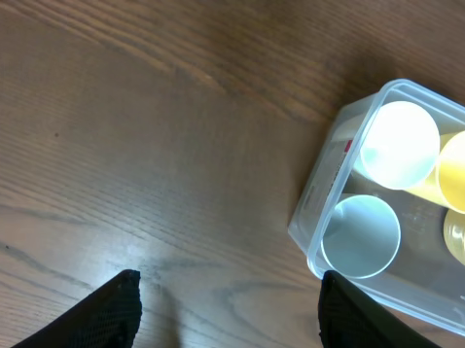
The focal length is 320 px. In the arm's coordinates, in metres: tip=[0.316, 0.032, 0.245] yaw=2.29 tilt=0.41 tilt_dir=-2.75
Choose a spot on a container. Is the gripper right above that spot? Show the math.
Container: pixel (424, 286)
Spot straight below the gripper: (191, 189)
Gap right in the image ~ 0.292 m
Gap up in the image ~ -0.125 m
Image right, in the arm's axes = (cos(yaw), sin(yaw)) = (cos(2.29), sin(2.29)) = (-0.659, 0.752)
Image up, in the arm's axes = (-sin(yaw), cos(yaw)) = (-0.752, -0.659)
Move = gap right * image right + gap up * image up = 0.292 * (-0.659, 0.752) + (-0.125) * (-0.752, -0.659) = (-0.098, 0.302) m
Target = tip + move = (0.316, 0.032) + (-0.098, 0.302) = (0.218, 0.334) m
Length of the move = sqrt((-0.098)**2 + 0.302**2) = 0.318 m
Lined up (within 0.02 m)? 0.318 >= 0.02, so no
